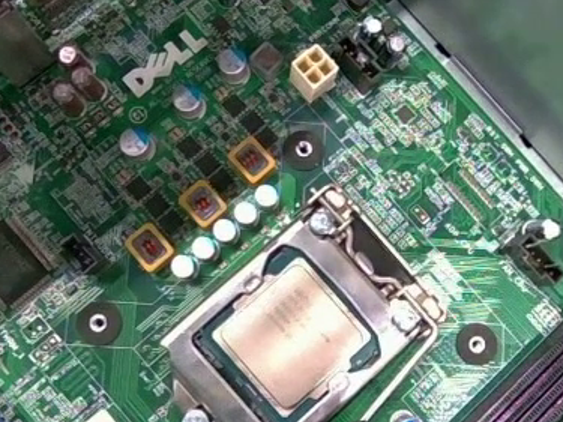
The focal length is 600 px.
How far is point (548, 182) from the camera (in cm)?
19.0
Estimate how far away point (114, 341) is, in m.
0.16
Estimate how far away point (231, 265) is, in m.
0.17
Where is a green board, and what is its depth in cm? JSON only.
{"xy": [424, 161], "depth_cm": 17.7}
